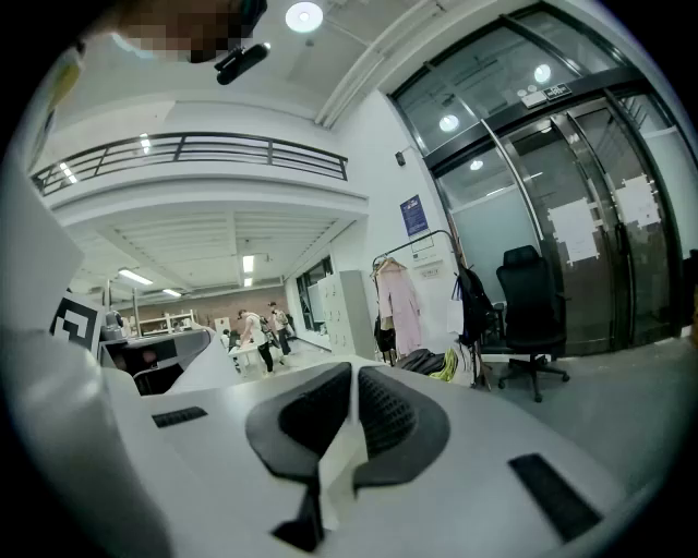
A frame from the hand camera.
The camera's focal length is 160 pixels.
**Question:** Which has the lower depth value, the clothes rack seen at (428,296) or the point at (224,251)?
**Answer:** clothes rack seen at (428,296)

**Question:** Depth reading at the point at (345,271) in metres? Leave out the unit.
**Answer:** 2.71

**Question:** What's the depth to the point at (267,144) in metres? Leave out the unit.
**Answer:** 1.94

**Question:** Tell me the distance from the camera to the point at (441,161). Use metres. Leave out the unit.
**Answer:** 1.72

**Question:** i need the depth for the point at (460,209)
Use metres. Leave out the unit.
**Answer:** 1.78

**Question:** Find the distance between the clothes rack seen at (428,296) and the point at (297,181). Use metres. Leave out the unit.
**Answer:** 2.20

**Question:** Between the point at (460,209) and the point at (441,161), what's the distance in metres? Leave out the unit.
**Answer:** 0.69

